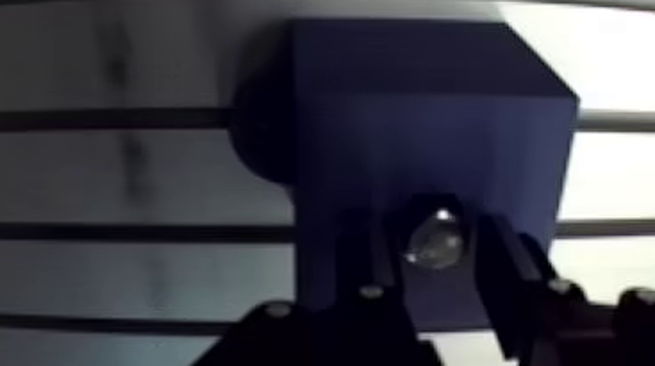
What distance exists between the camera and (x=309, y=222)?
0.602 feet

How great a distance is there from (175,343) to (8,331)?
82 mm

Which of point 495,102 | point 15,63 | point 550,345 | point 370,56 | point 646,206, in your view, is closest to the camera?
point 550,345

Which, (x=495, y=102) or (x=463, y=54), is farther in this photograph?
(x=463, y=54)

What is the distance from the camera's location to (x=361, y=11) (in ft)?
0.74

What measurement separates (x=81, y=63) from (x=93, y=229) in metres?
0.07

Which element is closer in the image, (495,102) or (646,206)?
(495,102)

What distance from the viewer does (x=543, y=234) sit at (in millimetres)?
189

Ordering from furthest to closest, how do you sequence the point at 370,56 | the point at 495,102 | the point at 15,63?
the point at 15,63, the point at 370,56, the point at 495,102

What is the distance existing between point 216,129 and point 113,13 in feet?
0.18

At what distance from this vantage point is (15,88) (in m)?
0.23

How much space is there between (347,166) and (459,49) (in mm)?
55

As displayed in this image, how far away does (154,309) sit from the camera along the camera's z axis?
28.6 cm

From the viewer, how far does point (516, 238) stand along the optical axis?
162 millimetres

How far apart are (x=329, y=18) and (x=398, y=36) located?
0.03 m

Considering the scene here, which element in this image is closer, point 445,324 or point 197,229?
point 445,324

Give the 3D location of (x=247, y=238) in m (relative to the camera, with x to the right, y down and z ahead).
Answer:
(-0.032, 0.022, 0.272)

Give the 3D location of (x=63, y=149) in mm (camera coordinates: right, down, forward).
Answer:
(-100, -13, 247)

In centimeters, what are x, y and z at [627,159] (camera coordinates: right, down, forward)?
(12.2, -0.9, 26.0)

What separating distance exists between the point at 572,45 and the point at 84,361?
252mm

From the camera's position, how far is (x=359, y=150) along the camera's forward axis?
0.572ft

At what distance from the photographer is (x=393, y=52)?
196mm

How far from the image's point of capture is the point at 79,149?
24.7cm
